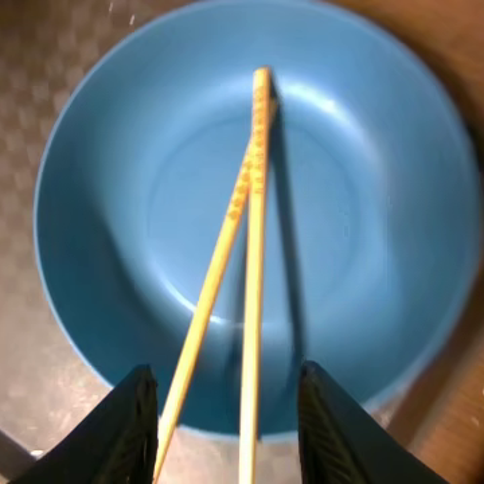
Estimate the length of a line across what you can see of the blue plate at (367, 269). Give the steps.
True size ≈ 20.1 cm
Opposite edges: (52, 135), (469, 287)
Size in pixels = √((469 - 52)² + (287 - 135)²) = 444 px
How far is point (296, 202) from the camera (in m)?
0.237
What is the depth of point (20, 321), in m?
0.270
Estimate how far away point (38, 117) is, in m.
0.273
